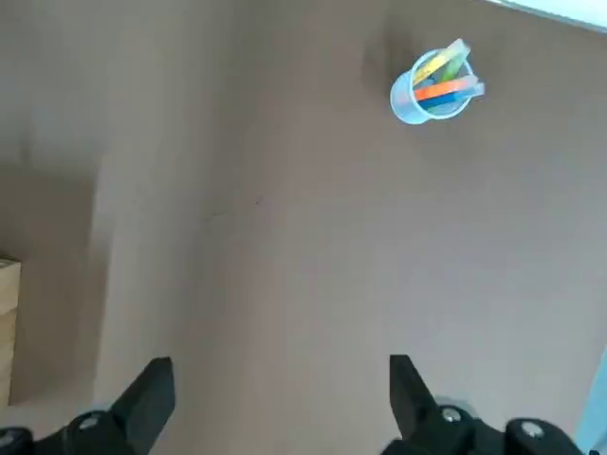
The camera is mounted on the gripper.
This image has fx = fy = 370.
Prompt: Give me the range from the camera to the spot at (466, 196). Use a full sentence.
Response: Measured from the camera, the spot at (466, 196) is 24.3 in away.

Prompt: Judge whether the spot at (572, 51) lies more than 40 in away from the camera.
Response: No

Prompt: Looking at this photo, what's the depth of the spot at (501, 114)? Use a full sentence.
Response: The z-distance from the camera to the spot at (501, 114) is 23.5 in.

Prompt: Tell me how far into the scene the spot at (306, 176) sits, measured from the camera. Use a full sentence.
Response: The distance between the camera and the spot at (306, 176) comes out to 23.3 in.

